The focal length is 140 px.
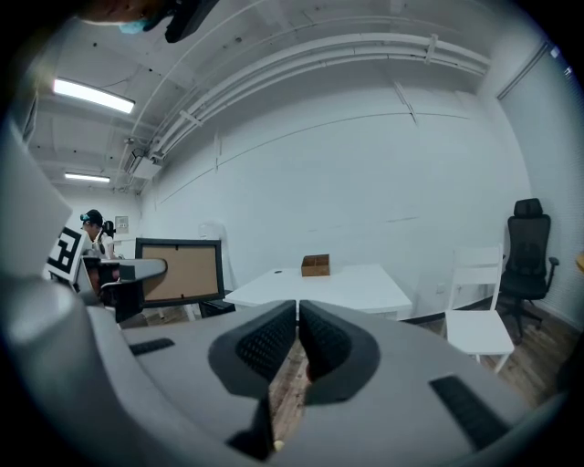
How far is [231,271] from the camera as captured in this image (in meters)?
1.675

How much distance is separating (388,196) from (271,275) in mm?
1217

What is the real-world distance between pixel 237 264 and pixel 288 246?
748 mm

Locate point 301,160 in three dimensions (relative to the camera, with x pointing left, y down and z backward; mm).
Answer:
(-64, -730, -1322)

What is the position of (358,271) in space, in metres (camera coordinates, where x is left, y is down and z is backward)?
(-0.432, 0.271, -0.884)

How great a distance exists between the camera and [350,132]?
1147 millimetres

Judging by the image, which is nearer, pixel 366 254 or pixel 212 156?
pixel 366 254

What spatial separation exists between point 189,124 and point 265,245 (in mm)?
2097

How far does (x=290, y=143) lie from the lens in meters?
1.353

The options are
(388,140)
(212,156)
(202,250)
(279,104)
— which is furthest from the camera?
(212,156)

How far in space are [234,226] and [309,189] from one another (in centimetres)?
101.7

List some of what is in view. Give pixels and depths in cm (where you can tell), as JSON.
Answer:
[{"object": "white chair", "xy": [476, 314]}, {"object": "white worktop", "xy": [356, 295], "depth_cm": 57.7}, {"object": "small brown wooden box", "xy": [315, 265], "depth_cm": 92.5}]

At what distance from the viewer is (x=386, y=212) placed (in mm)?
1094

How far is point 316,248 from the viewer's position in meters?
1.309

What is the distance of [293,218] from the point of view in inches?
53.97

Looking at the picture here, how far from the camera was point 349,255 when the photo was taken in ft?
3.980

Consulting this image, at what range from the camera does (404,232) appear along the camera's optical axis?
3.432 ft

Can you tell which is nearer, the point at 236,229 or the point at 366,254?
the point at 366,254
